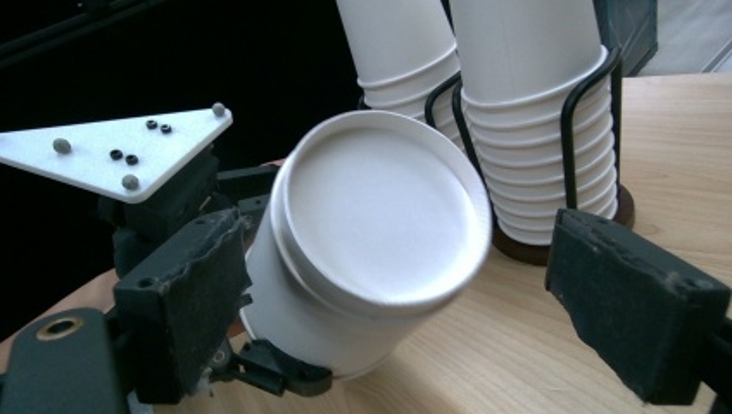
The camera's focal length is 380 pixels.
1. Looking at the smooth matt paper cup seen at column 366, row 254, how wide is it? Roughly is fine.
~55 mm
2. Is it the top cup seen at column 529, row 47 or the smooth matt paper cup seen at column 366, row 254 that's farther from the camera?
the top cup
